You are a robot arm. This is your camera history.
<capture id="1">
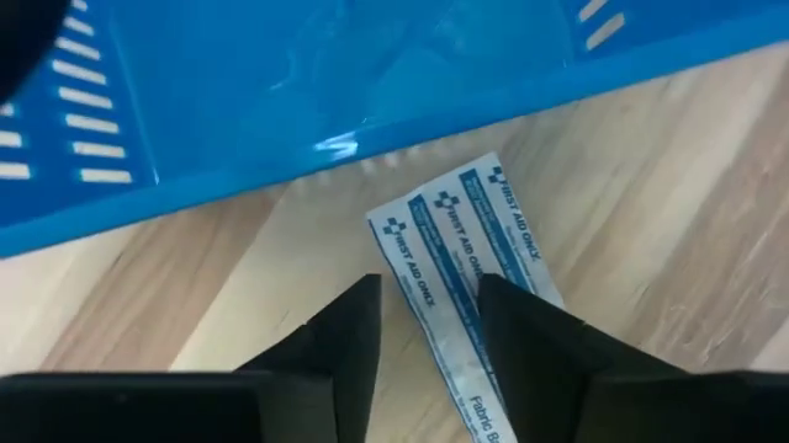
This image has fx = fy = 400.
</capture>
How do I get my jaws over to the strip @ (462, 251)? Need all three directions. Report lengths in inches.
right 0.3, up 0.4, forward 0.3
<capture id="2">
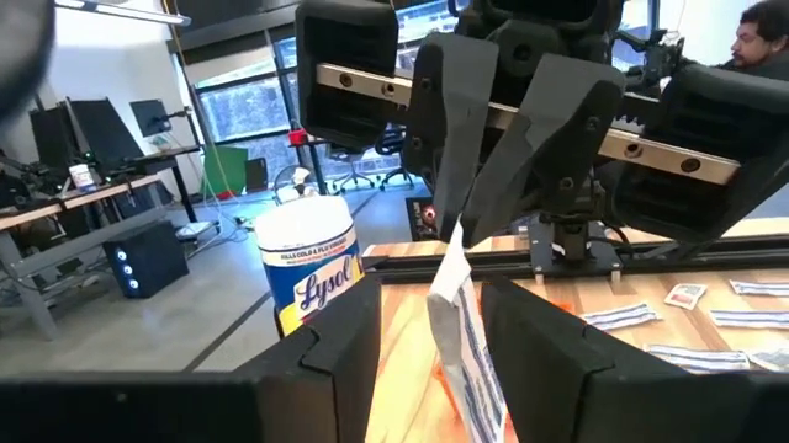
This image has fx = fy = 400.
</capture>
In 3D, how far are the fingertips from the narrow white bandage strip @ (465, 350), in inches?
0.7
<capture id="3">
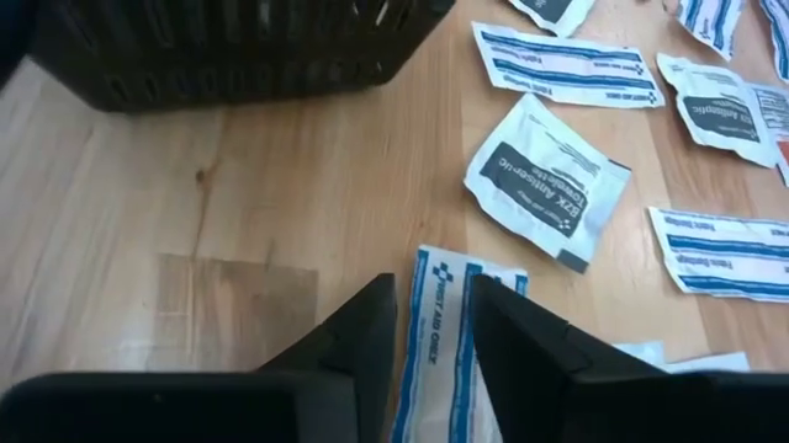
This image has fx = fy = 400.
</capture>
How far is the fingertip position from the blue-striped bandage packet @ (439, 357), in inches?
0.7
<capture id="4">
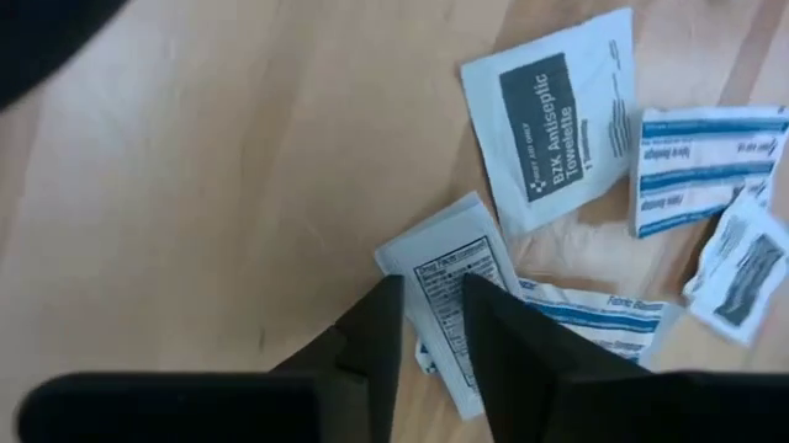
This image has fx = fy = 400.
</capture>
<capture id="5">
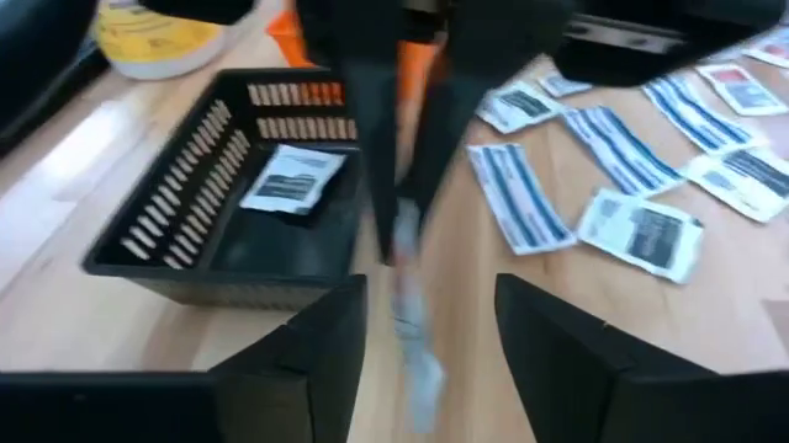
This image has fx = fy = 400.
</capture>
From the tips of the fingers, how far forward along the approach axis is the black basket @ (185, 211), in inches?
4.5
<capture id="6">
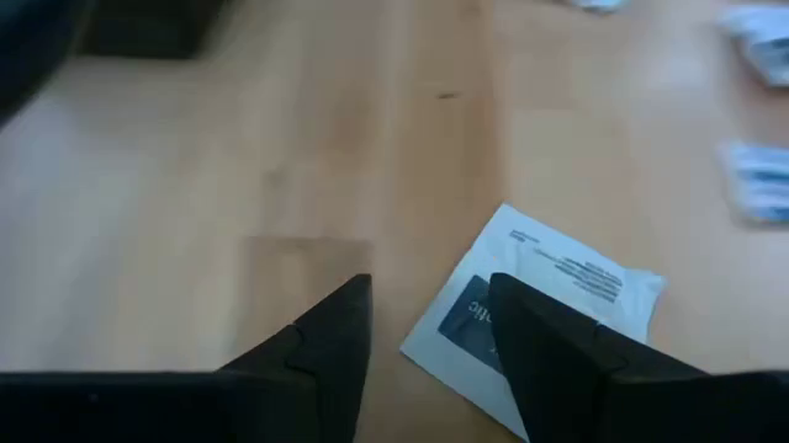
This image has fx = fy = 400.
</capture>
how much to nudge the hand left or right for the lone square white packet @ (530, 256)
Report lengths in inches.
right 1.2
